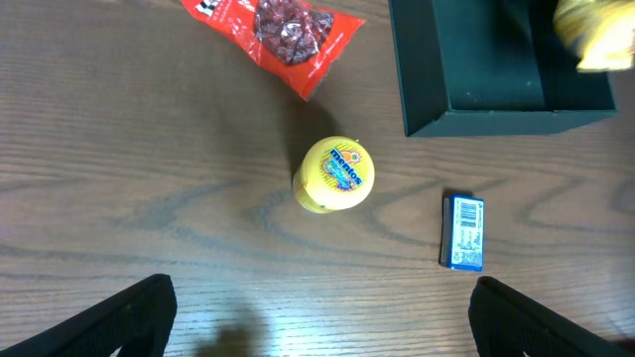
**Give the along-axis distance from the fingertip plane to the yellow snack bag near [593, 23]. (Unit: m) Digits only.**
0.209

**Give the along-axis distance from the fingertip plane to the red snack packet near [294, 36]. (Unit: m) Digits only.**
0.278

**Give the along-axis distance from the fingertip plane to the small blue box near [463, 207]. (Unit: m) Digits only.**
0.217

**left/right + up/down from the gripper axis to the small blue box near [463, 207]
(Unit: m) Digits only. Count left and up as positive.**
(-0.150, -0.102)

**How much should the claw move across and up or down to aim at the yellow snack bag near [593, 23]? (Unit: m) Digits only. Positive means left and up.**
(-0.215, 0.071)

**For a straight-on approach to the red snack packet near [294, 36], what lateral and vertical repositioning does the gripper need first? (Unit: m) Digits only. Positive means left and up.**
(0.026, 0.059)

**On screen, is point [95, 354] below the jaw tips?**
yes

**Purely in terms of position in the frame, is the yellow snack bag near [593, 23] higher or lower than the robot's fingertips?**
higher

